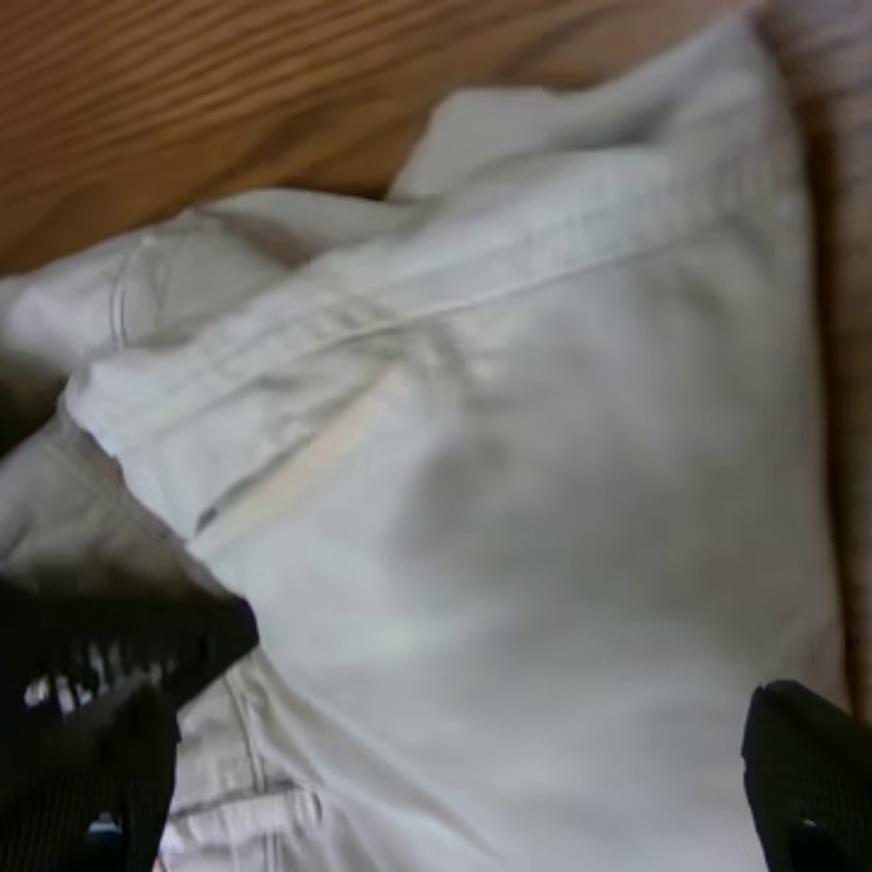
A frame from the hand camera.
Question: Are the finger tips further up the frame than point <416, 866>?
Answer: yep

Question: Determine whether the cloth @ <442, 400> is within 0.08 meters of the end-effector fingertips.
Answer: nope

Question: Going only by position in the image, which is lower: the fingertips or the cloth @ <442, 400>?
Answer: the fingertips

